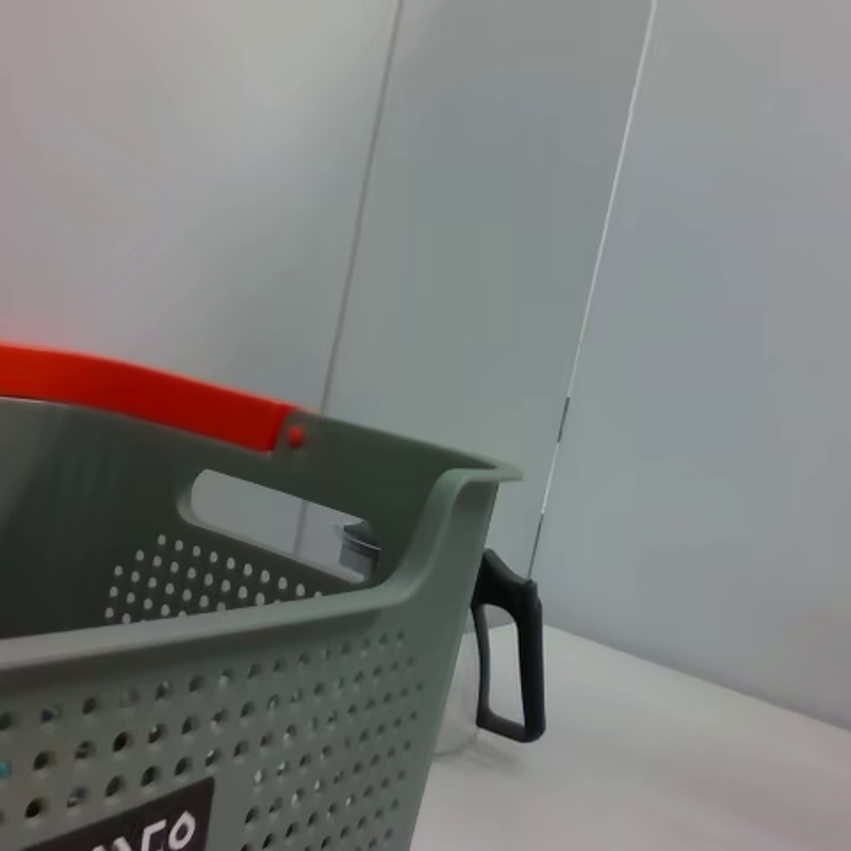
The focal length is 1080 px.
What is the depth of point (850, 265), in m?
0.877
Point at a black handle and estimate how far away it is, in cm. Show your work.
Position in the image: (500, 585)
Edges: (505, 565), (511, 737)
Size in pixels = √((511 - 505)² + (737 - 565)²) = 172 px
Physical size ≈ 10.0 cm
Depth = focal length · physical size / size in pixels = 1080 · 10.0 / 172 = 62.8 cm
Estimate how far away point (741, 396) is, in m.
0.921
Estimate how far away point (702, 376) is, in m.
0.938
